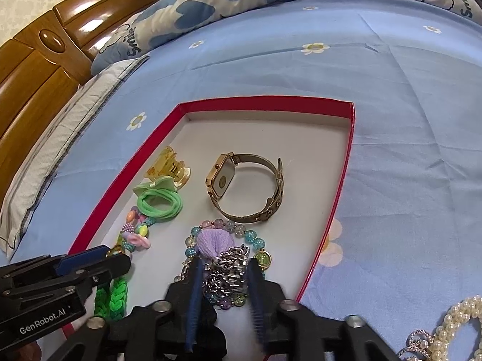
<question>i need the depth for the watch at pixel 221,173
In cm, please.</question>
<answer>The depth is 17.6 centimetres.</answer>
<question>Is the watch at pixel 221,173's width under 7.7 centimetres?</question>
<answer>Yes</answer>
